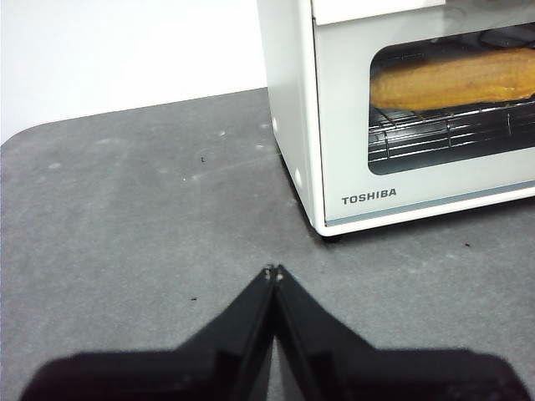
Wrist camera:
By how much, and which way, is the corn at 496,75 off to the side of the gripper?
Right by 0.148 m
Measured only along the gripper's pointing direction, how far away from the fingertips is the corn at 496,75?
0.163 m
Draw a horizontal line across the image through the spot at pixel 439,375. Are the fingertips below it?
No
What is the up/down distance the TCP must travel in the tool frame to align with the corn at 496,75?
Up by 0.060 m
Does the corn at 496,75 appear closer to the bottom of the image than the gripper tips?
No
